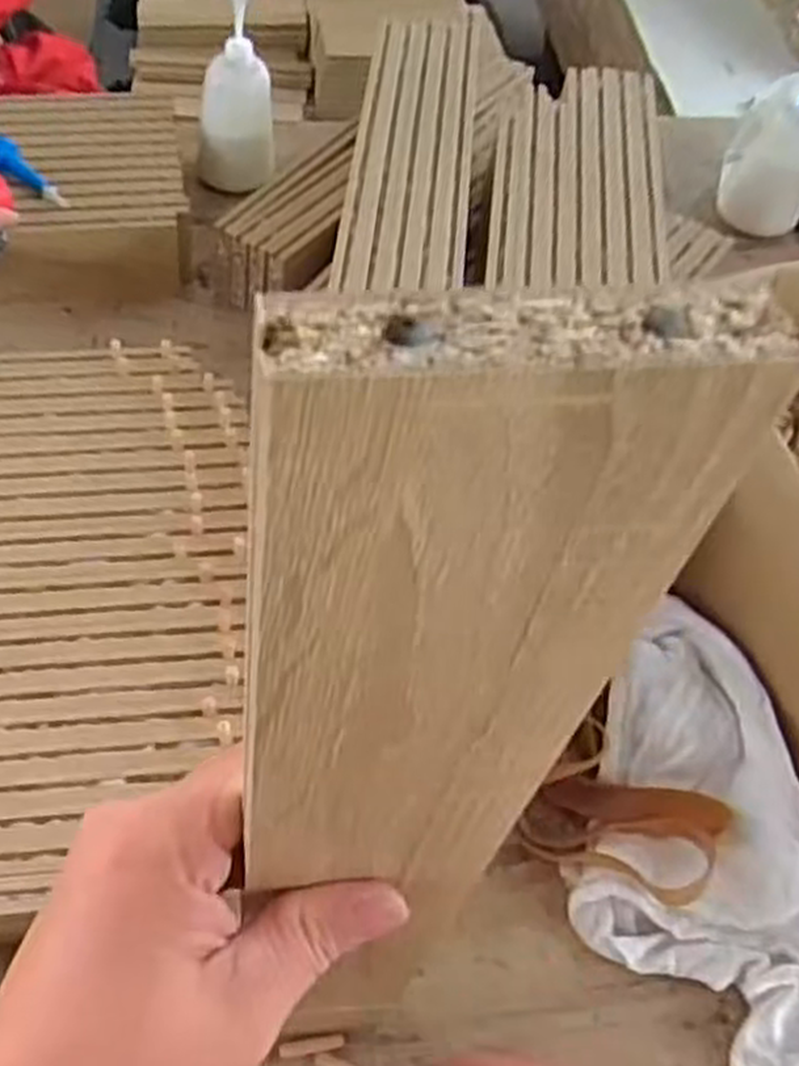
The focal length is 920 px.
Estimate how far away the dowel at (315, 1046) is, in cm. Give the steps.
Edge pixels: (277, 1053), (345, 1044)
Real size: about 3.2 cm
Apparent size = sqrt((345 - 277)^2 + (1053 - 1044)^2) = 69 px
Distance from the camera = focal length * real size / apparent size = 920 * 3.2 / 69 = 42.7 cm
